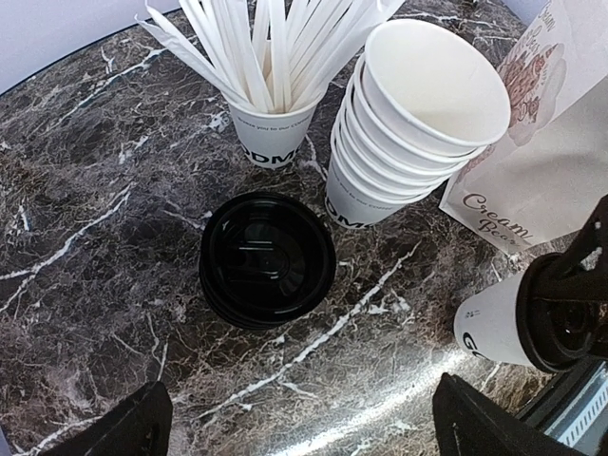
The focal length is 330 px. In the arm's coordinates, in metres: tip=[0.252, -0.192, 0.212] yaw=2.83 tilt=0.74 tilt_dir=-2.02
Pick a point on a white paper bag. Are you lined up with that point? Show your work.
White paper bag: pixel (541, 142)
Going straight down, the gripper lands at: (276, 357)
Error right in the picture ≈ 0.186 m
Error up in the picture ≈ 0.139 m
Picture right, in the arm's axes = (cos(yaw), sin(yaw)) = (cos(2.83), sin(2.83)) = (-0.952, 0.307)
Picture up, in the arm's axes = (-sin(yaw), cos(yaw)) = (-0.307, -0.952)
Move = error right × picture right + error up × picture up = 0.186 × (-0.952, 0.307) + 0.139 × (-0.307, -0.952) = (-0.220, -0.075) m
Goal = tip + move = (0.252, -0.192) + (-0.220, -0.075) = (0.032, -0.267) m
Distance to move = √((-0.220)² + (-0.075)²) = 0.232 m
Lined up (within 0.02 m)? 0.232 ≥ 0.02, so no
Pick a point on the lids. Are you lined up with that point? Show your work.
Lids: pixel (267, 259)
Going straight down, the gripper lands at: (276, 357)
Error right in the picture ≈ -0.010 m
Error up in the picture ≈ 0.073 m
Picture right, in the arm's axes = (cos(yaw), sin(yaw)) = (cos(2.83), sin(2.83)) = (-0.952, 0.307)
Picture up, in the arm's axes = (-sin(yaw), cos(yaw)) = (-0.307, -0.952)
Move = error right × picture right + error up × picture up = -0.010 × (-0.952, 0.307) + 0.073 × (-0.307, -0.952) = (-0.013, -0.073) m
Goal = tip + move = (0.252, -0.192) + (-0.013, -0.073) = (0.239, -0.265) m
Distance to move = √((-0.013)² + (-0.073)²) = 0.074 m
Lined up (within 0.02 m)? 0.074 ≥ 0.02, so no
